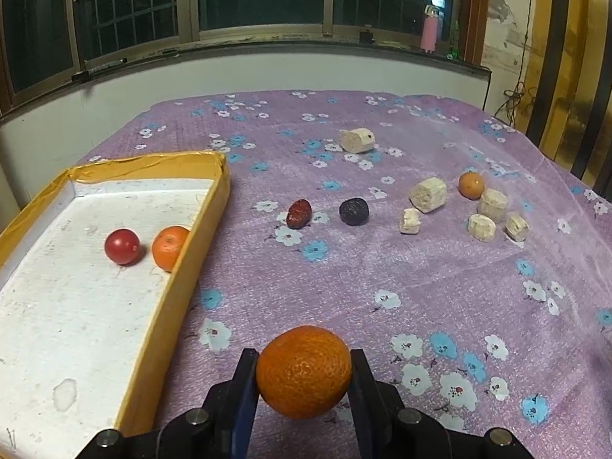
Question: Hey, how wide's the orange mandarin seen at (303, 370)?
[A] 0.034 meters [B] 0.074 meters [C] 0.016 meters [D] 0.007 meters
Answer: A

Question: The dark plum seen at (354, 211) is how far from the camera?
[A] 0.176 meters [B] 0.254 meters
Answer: B

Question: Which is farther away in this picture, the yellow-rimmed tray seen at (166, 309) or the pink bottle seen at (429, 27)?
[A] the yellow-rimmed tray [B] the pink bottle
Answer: B

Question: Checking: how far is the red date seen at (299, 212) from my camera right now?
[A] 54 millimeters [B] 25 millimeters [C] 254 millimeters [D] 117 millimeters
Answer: C

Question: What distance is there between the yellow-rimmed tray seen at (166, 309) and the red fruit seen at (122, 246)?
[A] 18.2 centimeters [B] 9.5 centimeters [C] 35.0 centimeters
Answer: B

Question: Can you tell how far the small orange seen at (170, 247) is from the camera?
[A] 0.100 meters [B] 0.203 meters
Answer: B

